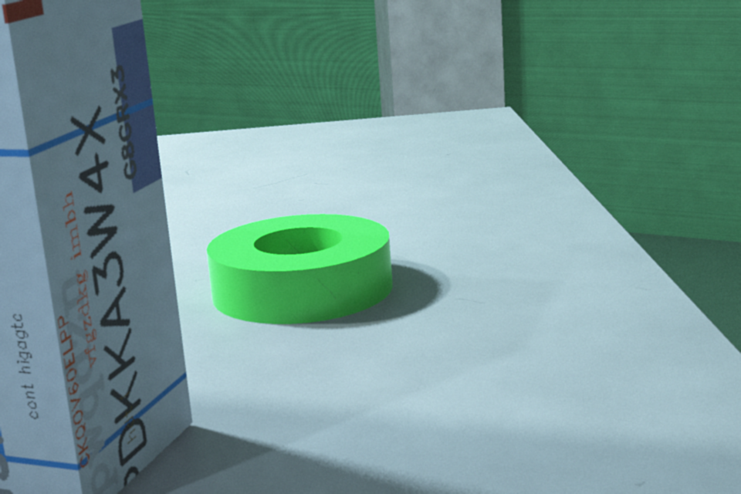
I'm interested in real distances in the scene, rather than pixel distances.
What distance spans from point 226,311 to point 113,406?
4.83 inches

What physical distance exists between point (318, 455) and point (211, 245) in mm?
138

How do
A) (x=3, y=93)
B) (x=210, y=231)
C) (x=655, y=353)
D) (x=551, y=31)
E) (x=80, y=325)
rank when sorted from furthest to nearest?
1. (x=551, y=31)
2. (x=210, y=231)
3. (x=655, y=353)
4. (x=80, y=325)
5. (x=3, y=93)

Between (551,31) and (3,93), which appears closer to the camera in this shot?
(3,93)

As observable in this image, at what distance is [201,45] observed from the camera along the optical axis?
3429mm

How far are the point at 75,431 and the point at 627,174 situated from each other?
2743mm

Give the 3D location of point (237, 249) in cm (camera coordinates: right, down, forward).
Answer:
(-4.7, 0.1, 43.6)

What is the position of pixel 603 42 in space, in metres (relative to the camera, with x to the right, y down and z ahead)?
(0.541, -0.475, 2.870)

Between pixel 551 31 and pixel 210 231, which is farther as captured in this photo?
pixel 551 31

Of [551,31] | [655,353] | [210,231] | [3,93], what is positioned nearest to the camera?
[3,93]

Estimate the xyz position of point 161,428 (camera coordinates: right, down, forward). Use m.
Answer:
(-0.056, 0.049, 0.331)

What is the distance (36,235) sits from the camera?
277 millimetres

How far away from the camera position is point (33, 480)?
0.985 ft

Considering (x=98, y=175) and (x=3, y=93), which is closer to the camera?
(x=3, y=93)

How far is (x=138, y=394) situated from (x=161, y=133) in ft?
10.961

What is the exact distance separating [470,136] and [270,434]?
0.350 m

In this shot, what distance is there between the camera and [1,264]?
28.3 cm

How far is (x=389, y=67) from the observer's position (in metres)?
2.838

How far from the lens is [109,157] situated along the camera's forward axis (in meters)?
0.301

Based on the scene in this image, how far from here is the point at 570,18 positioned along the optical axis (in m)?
2.891

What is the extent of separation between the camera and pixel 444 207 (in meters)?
0.537

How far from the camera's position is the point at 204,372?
1.256 ft

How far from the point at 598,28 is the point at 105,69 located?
8.782 feet
